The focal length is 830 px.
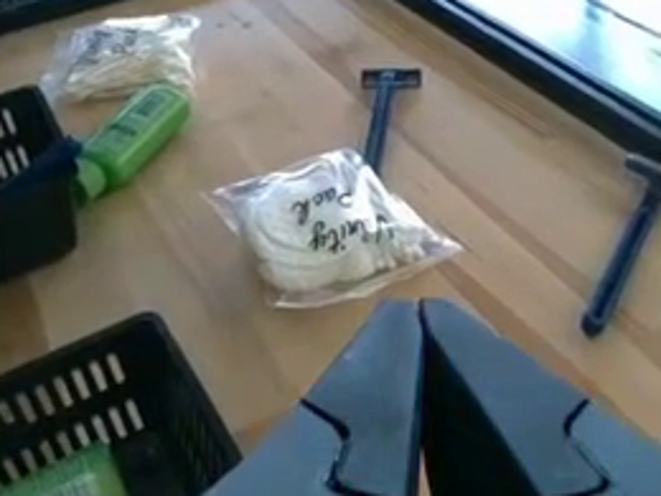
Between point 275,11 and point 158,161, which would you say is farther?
point 275,11

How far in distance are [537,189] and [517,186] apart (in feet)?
0.036

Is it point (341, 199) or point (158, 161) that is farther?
point (158, 161)

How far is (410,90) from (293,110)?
77 mm

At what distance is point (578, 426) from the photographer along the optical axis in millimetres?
70

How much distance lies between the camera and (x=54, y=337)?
15.52 inches

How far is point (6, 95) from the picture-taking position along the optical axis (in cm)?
46.9

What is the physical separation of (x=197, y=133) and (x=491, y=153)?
18.5 cm

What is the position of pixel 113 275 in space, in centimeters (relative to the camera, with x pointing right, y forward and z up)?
(-11.0, 42.3, -1.3)

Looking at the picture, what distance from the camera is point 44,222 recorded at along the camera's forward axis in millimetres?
415

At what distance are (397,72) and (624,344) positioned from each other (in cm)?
25.1

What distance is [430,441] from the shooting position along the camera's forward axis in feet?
0.293

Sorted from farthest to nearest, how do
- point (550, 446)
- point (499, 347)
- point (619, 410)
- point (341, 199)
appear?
point (341, 199)
point (619, 410)
point (499, 347)
point (550, 446)

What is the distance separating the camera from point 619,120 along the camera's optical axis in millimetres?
454

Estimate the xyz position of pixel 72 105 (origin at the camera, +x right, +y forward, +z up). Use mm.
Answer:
(-175, 557, 98)

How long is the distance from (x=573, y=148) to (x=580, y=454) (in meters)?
0.421

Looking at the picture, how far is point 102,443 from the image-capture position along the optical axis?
1.022ft

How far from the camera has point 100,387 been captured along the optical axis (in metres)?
0.319

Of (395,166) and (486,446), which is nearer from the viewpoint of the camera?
(486,446)

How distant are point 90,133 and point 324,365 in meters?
0.258

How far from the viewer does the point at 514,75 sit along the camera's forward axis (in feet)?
1.727

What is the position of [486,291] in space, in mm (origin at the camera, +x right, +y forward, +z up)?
(74, 385, -20)

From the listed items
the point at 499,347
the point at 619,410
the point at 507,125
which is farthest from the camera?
the point at 507,125
